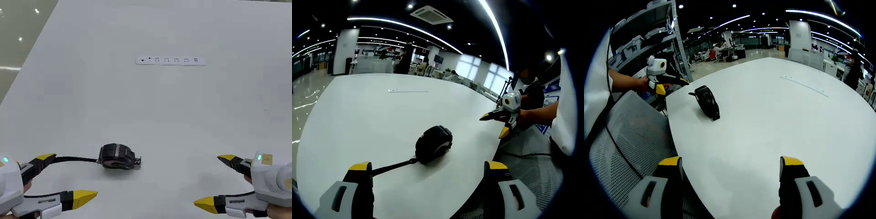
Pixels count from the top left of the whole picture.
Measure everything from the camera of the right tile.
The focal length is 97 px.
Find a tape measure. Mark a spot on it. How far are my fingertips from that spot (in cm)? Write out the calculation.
Where the fingertips would meet: pixel (734, 156), depth ≈ 12.5 cm
Tape measure: pixel (707, 103), depth ≈ 26.9 cm
Forward = object depth − fingertip depth = 26.9 − 12.5 = 14.4 cm
Right of the fingertips ≈ -7.3 cm
Down from the fingertips ≈ -9.0 cm
Distance = √(forward² + right² + down²) = √(14.4² + (-7.3)² + (-9.0)²) = 18.5 cm
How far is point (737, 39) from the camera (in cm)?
487.3
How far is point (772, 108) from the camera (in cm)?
28.4
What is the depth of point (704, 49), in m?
5.089
